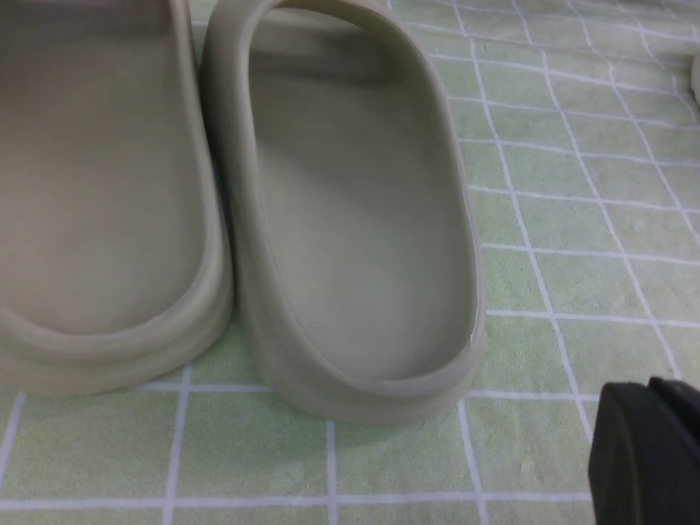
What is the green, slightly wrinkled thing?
A cloth

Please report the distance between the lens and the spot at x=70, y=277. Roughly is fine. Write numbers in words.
Twenty-three centimetres.

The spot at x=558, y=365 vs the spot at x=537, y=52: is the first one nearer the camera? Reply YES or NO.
YES.

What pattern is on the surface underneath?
A grid of pale lines

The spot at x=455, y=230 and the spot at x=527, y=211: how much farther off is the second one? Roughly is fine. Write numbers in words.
Six centimetres.

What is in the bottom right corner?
A black gripper finger

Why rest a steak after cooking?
Resting helps the steak keep its juices when it is cut.

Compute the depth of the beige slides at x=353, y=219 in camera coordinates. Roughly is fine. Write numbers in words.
Twenty-six centimetres.

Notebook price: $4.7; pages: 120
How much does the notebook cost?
The notebook costs $4.7.

